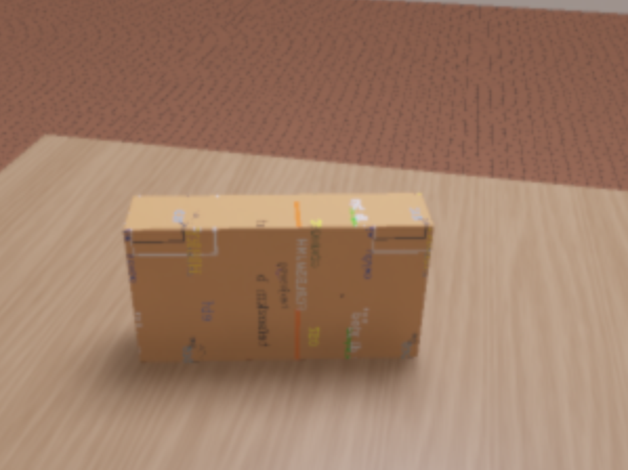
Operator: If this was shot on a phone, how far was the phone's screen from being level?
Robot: 59°
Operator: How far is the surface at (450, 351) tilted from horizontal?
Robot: 0°
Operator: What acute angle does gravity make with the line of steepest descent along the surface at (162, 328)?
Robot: 0°
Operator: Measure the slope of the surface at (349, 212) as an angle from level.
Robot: 0°
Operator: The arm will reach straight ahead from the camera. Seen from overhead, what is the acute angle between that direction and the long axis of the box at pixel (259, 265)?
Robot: 86°
